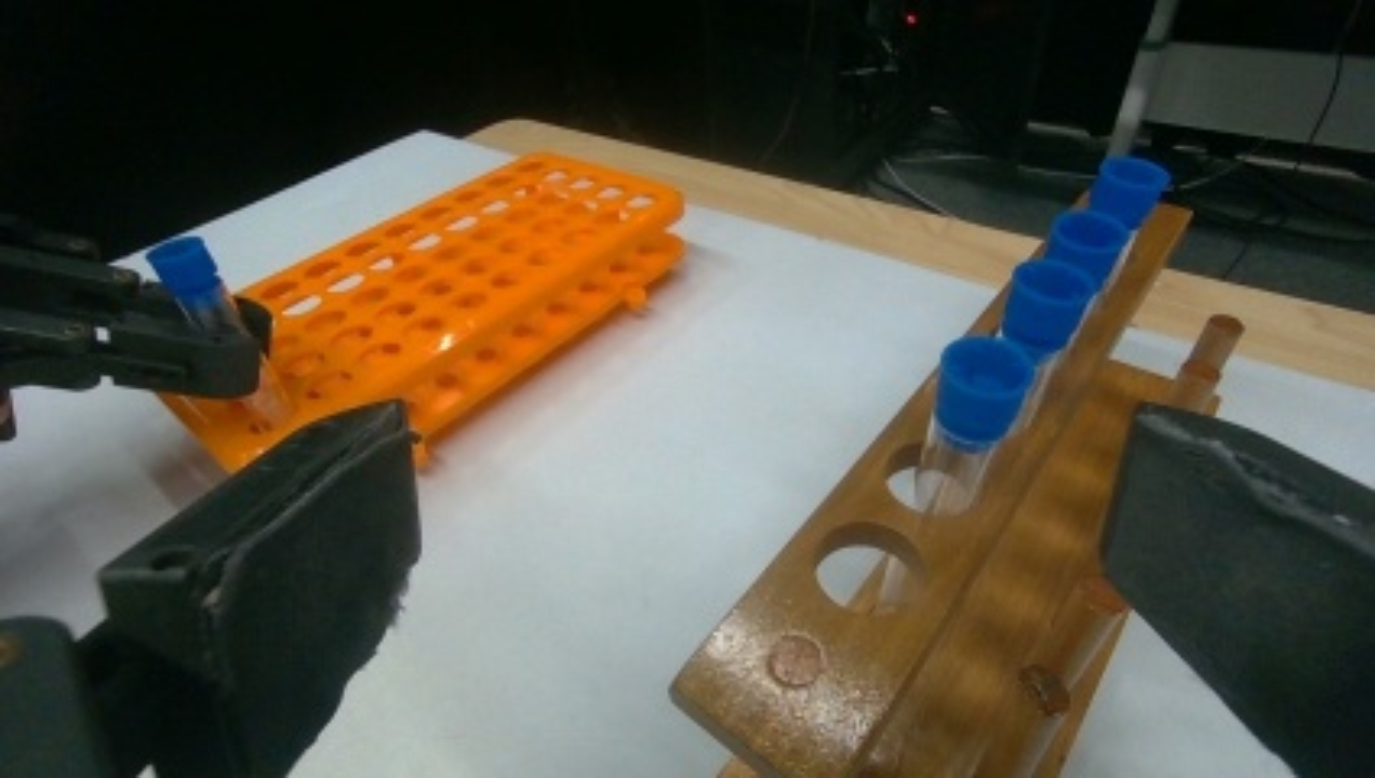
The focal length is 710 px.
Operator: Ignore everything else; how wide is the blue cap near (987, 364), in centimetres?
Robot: 1.5
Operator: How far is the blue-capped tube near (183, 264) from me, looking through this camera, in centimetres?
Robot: 21.3
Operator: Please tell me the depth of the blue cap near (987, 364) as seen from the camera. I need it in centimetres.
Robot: 13.3
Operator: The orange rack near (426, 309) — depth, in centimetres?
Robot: 30.5
